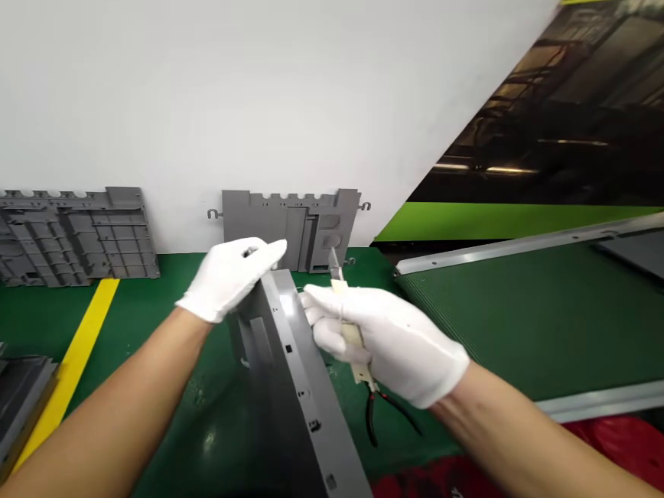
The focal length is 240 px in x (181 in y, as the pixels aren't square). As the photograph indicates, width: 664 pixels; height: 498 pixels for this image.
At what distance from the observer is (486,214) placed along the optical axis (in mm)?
1484

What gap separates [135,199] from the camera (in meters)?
0.489

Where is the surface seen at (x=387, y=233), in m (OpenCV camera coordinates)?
(0.292, -0.114, 1.434)

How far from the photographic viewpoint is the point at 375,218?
2.879 ft

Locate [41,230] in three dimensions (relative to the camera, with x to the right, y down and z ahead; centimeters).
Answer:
(-67.0, -5.4, 43.4)

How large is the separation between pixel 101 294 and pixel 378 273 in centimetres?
86.0

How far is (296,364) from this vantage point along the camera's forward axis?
0.214 metres

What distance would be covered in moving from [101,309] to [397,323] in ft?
2.429

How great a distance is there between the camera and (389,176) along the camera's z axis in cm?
71.6

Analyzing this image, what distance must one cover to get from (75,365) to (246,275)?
0.605 metres

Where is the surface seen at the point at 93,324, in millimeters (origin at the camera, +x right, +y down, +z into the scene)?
(-588, 252, 502)

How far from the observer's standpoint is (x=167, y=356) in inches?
7.77

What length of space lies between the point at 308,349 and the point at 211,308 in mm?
103

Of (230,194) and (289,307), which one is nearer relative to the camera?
(289,307)

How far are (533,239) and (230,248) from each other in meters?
1.024

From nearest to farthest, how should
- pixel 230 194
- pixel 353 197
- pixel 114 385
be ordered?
1. pixel 114 385
2. pixel 230 194
3. pixel 353 197

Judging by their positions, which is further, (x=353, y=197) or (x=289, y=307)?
(x=353, y=197)

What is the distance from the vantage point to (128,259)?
58.7 centimetres

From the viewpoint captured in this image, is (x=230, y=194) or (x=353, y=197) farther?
(x=353, y=197)

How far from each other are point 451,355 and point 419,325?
2.7 centimetres

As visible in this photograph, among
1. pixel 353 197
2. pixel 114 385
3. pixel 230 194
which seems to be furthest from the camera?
pixel 353 197

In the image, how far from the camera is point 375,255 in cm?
104.7

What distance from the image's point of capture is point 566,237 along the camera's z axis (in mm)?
964
